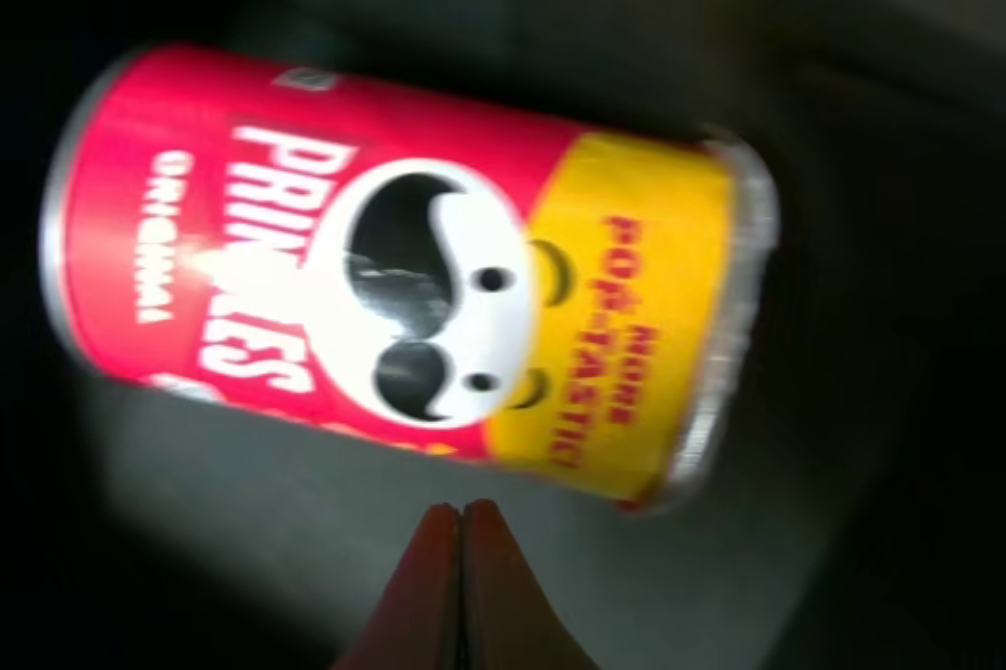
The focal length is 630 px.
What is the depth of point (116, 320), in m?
0.10
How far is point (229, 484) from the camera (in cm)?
16.2
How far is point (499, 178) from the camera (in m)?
0.09
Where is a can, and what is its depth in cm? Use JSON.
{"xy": [433, 274], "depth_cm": 8.8}
